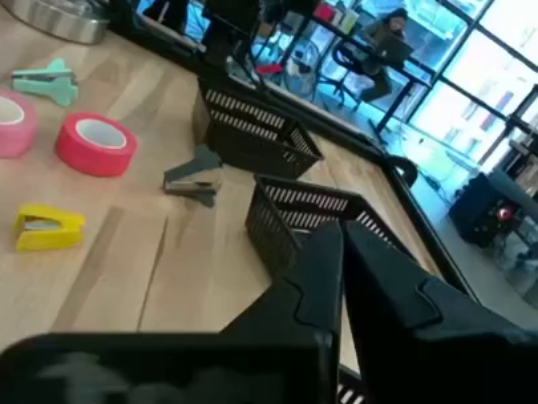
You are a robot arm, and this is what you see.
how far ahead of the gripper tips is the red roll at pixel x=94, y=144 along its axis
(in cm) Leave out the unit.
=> 24.1
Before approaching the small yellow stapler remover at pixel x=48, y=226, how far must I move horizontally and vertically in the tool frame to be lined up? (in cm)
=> left 17.4; down 7.1
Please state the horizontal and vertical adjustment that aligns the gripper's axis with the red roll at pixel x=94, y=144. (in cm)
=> left 18.6; down 4.7
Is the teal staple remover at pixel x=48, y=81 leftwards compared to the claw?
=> yes
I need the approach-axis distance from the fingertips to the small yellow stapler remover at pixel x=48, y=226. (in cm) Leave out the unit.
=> 14.4
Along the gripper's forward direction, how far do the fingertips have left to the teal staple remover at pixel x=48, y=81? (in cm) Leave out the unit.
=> 31.9
